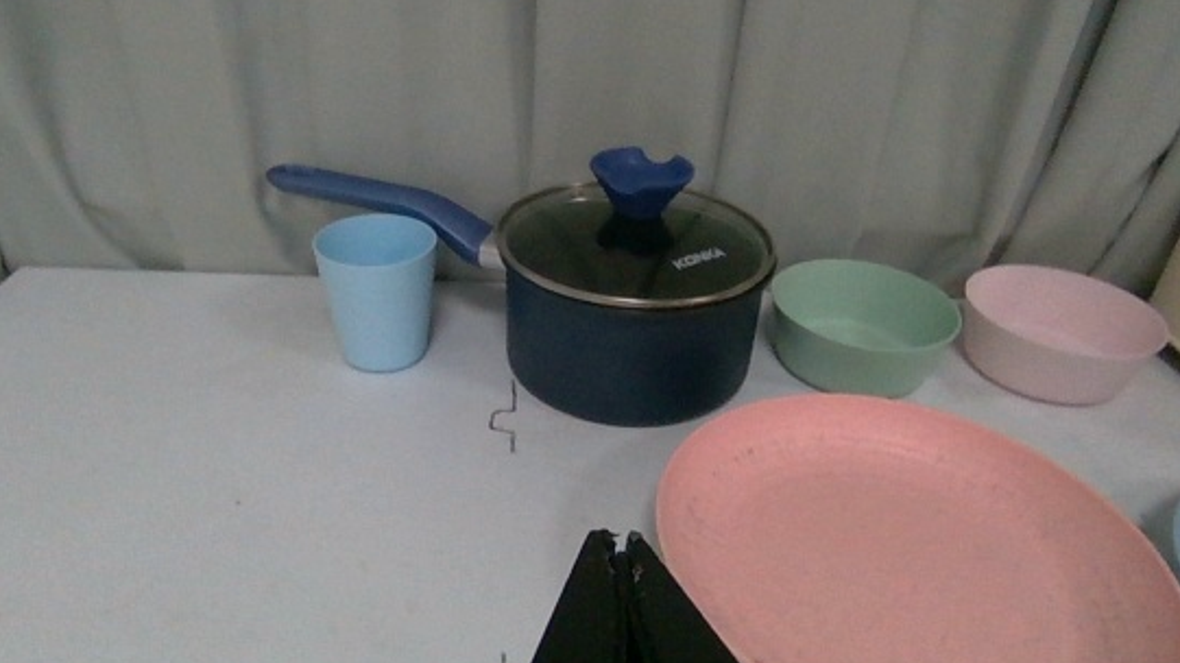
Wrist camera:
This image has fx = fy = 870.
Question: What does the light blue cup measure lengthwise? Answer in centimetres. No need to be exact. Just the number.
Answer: 10

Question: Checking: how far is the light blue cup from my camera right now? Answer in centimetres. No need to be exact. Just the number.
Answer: 53

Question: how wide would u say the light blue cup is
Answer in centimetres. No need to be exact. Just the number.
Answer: 6

